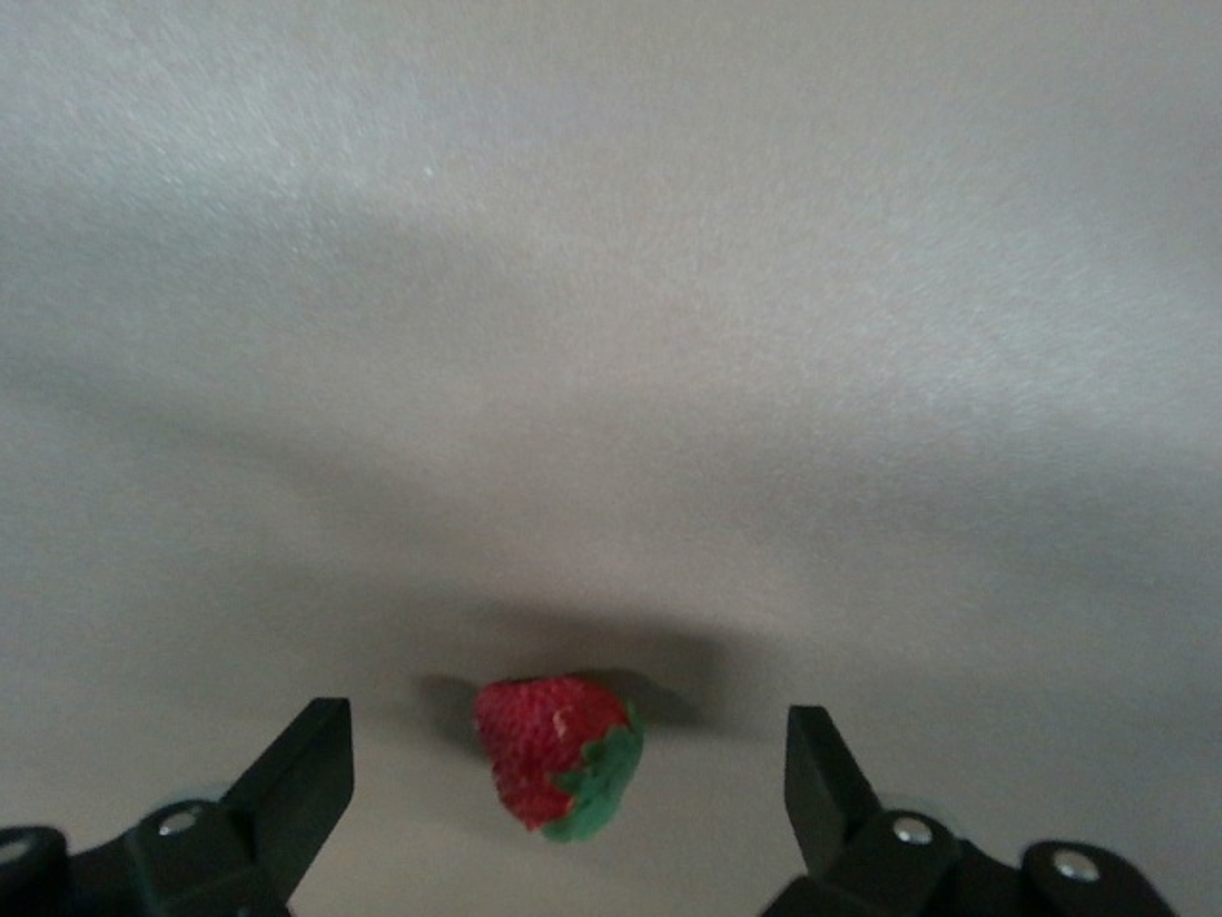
What's the minimum gripper opening that fits around the strawberry?
31mm
